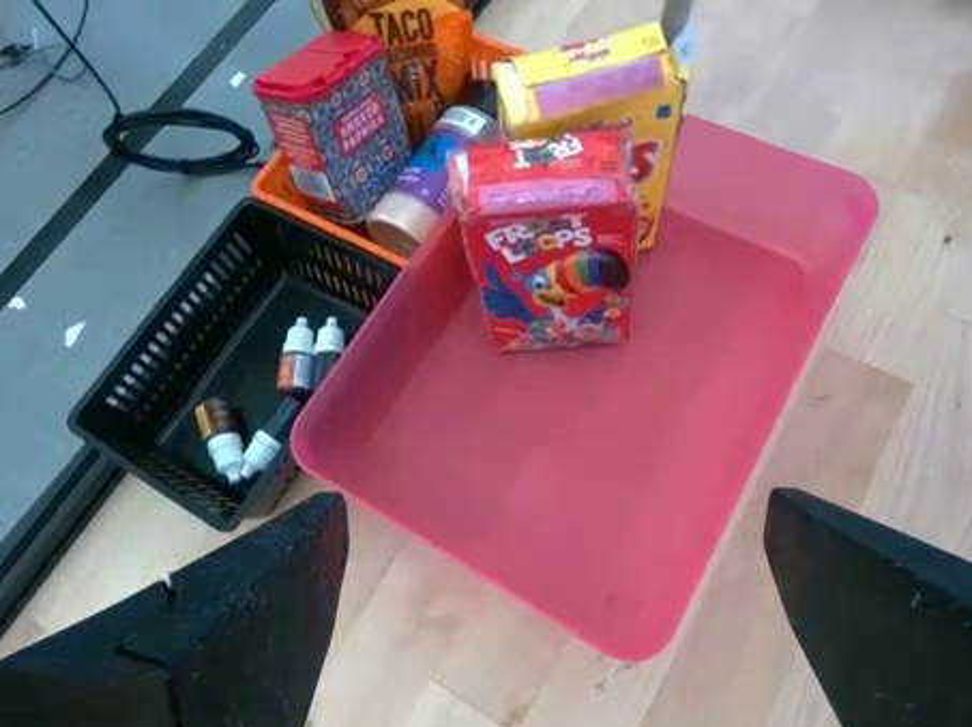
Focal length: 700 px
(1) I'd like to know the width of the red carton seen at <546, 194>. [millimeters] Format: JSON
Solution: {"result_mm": 72}
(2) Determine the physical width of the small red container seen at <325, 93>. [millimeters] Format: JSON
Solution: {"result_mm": 71}
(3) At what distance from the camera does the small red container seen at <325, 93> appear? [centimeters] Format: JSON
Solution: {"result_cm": 34.5}
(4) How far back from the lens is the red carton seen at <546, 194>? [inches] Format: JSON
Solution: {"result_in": 10.7}
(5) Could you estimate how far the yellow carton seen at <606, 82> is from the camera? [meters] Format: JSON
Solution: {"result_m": 0.291}
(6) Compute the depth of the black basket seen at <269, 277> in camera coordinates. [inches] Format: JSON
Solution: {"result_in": 16.3}
